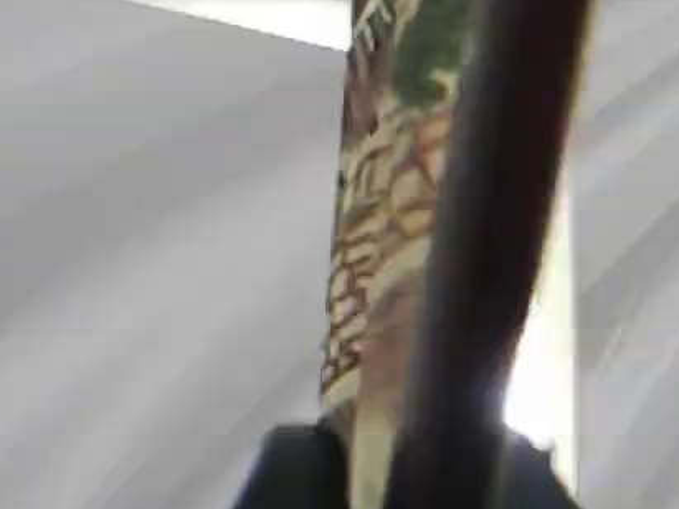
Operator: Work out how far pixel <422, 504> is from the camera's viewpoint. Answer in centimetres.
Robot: About 9.9 cm.
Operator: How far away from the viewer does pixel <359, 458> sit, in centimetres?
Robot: Somewhere near 11.1 cm.
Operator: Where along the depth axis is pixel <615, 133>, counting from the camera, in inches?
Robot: It's 48.4 in away.
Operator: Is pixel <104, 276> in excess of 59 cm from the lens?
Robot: Yes.
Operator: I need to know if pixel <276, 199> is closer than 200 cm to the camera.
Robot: Yes.
